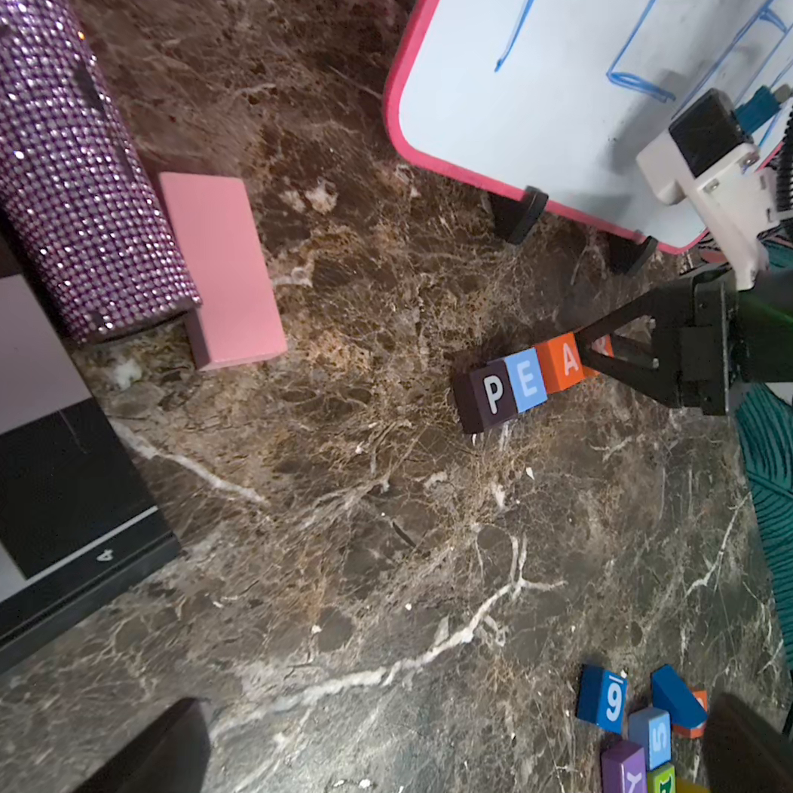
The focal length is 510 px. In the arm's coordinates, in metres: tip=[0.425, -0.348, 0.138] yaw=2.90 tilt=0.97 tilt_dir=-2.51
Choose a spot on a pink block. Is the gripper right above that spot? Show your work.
Pink block: pixel (237, 333)
Spot straight below the gripper: (226, 645)
Error right in the picture: about -0.012 m (measured in the arm's xy plane; from this camera angle, the point appears right of the landing spot)
Error up in the picture: about 0.099 m
Picture right, in the arm's axes = (cos(yaw), sin(yaw)) = (cos(2.90), sin(2.90)) = (-0.971, 0.239)
Picture up, in the arm's axes = (-sin(yaw), cos(yaw)) = (-0.239, -0.971)
Move = error right * picture right + error up * picture up = -0.012 * (-0.971, 0.239) + 0.099 * (-0.239, -0.971) = (-0.012, -0.099) m
Goal = tip + move = (0.425, -0.348) + (-0.012, -0.099) = (0.413, -0.447) m
Length of the move = sqrt((-0.012)^2 + (-0.099)^2) = 0.100 m
Lined up (within 0.02 m)? 0.100 >= 0.02, so no
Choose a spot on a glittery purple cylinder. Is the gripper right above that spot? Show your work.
Glittery purple cylinder: pixel (6, 54)
Spot straight below the gripper: (226, 645)
Error right in the picture: about -0.081 m
Error up in the picture: about 0.140 m
Picture right, in the arm's axes = (cos(yaw), sin(yaw)) = (cos(2.90), sin(2.90)) = (-0.971, 0.239)
Picture up, in the arm's axes = (-sin(yaw), cos(yaw)) = (-0.239, -0.971)
Move = error right * picture right + error up * picture up = -0.081 * (-0.971, 0.239) + 0.140 * (-0.239, -0.971) = (0.045, -0.155) m
Goal = tip + move = (0.425, -0.348) + (0.045, -0.155) = (0.470, -0.503) m
Length of the move = sqrt(0.045^2 + (-0.155)^2) = 0.161 m
Lined up (within 0.02 m)? 0.161 >= 0.02, so no
